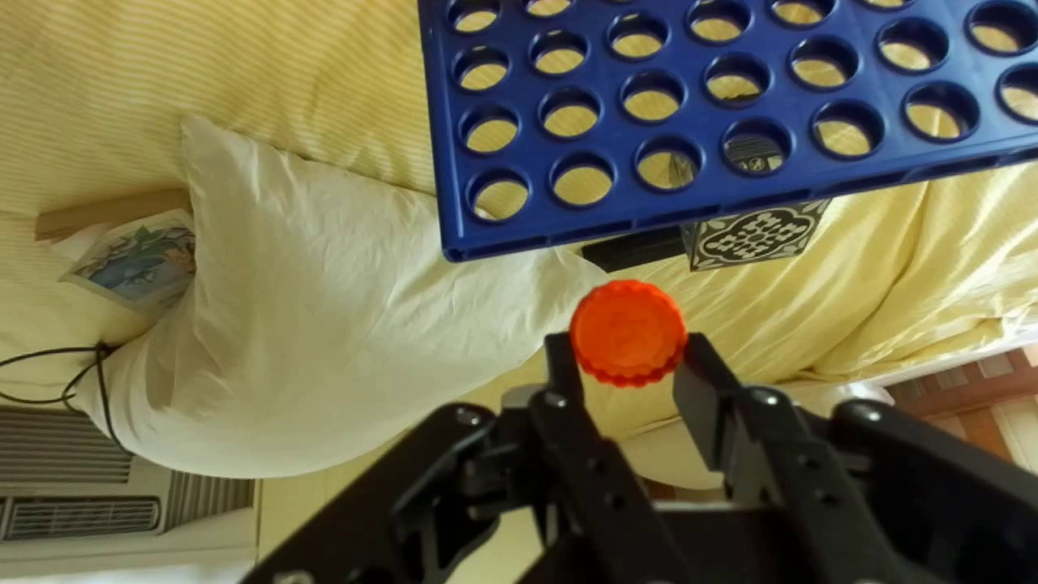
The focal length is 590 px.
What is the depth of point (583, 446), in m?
0.104
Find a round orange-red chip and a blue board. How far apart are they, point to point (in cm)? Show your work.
Round orange-red chip: at (628, 337), depth ≈ 15.7 cm
Blue board: at (975, 66), depth ≈ 23.0 cm
Difference across the image ≈ 17.7 cm
Depth difference = 23.0 - 15.7 = 7.3 cm
Straight-line distance = sqrt(difference across the image^2 + depth difference^2) = sqrt(17.7^2 + 7.3^2) = 19.1 cm
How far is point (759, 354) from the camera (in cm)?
119.7
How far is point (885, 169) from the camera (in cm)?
22.2
